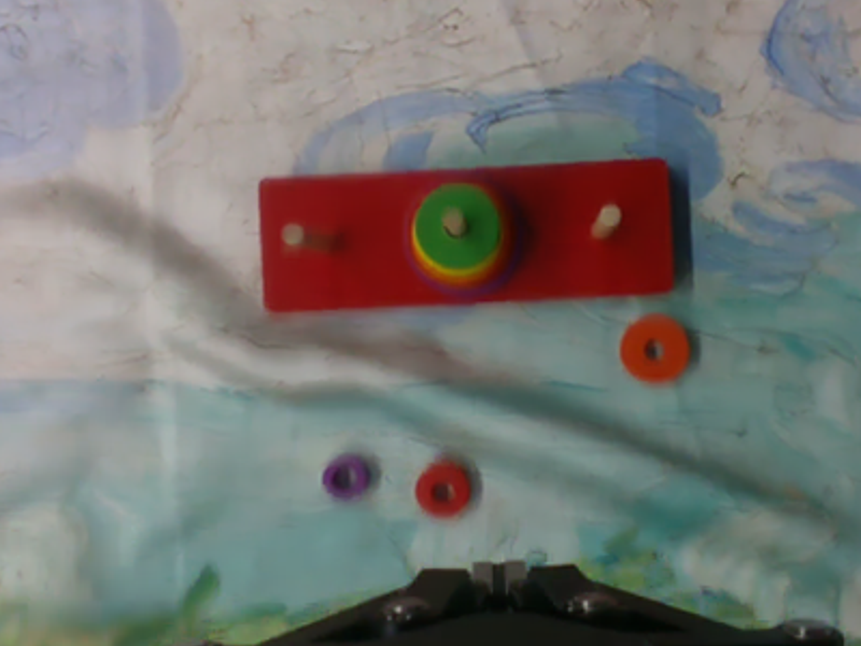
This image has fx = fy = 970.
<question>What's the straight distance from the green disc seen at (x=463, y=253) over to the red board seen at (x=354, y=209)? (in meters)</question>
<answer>0.064 meters</answer>
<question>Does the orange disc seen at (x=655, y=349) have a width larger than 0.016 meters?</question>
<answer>Yes</answer>
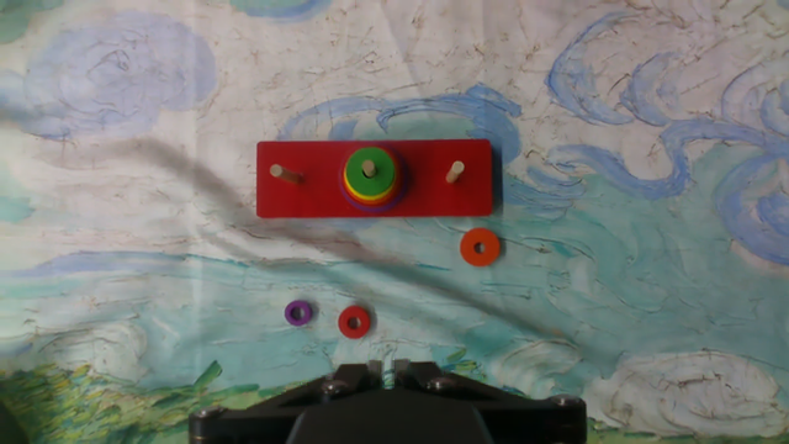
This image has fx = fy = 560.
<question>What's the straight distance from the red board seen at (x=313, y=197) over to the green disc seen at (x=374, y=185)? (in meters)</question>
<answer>0.059 meters</answer>
